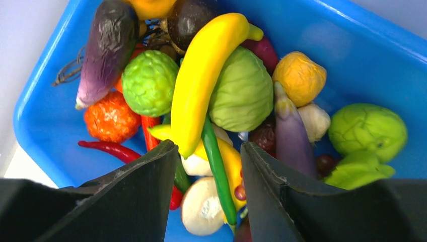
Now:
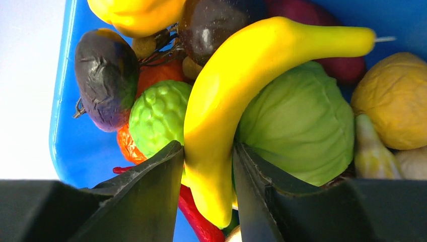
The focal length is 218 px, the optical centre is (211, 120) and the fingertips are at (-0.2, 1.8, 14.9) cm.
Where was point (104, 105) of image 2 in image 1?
[112, 54]
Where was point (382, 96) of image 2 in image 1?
[286, 69]
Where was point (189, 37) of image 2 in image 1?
[178, 22]
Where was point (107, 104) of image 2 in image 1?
[114, 53]
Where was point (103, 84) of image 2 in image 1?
[119, 33]
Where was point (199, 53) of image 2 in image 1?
[183, 33]
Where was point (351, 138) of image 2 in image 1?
[271, 92]
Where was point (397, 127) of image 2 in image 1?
[294, 87]
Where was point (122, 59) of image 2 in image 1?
[133, 22]
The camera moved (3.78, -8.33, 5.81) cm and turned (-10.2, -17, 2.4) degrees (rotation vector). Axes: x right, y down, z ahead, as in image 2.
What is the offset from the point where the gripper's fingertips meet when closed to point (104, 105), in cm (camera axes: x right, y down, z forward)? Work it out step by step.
Same point in image 1: (112, 54)
Lens distortion: small
With the camera's turn undone = (112, 54) rotated by (10.2, 17, -2.4) degrees = (175, 20)
Disparity in y = 20 - 105 = -85 px
Pixels from centre = 20 - 120 = -100 px
Depth = (focal length * move down - pixels from centre * move ahead) / disparity = (218 * (-8.33) - (-100) * 5.81) / (-85) = (-1815.94 - (-581)) / (-85) = -1234.94 / (-85) = 14.5 cm
Right of the camera = (x - centre x) * depth / focal length = (104 - 211) * 14.5 / 218 = -7.1 cm
Down from the camera = (y - centre y) * depth / focal length = (105 - 120) * 14.5 / 218 = -1.0 cm
Offset = (right, down, depth) - fingertips = (-7.1, -1.0, 14.5) - (-0.2, 1.8, 14.9) = (-6.9, -2.8, -0.4) cm
If I closed now, would that point be between the fingertips? no
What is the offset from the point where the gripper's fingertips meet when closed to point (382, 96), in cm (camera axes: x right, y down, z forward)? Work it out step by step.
Same point in image 1: (286, 69)
Lens distortion: small
With the camera's turn undone = (286, 69) rotated by (10.2, 17, -2.4) degrees = (375, 7)
Disparity in y = 7 - 96 = -89 px
Pixels from centre = 7 - 120 = -113 px
Depth = (focal length * move down - pixels from centre * move ahead) / disparity = (218 * (-8.33) - (-113) * 5.81) / (-89) = (-1815.94 - (-656.53)) / (-89) = -1159.41 / (-89) = 13.0 cm
Right of the camera = (x - centre x) * depth / focal length = (382 - 211) * 13.0 / 218 = 10.2 cm
Down from the camera = (y - centre y) * depth / focal length = (96 - 120) * 13.0 / 218 = -1.4 cm
Offset = (right, down, depth) - fingertips = (10.2, -1.4, 13.0) - (-0.2, 1.8, 14.9) = (10.4, -3.2, -1.9) cm
If I closed now, would that point be between the fingertips? no
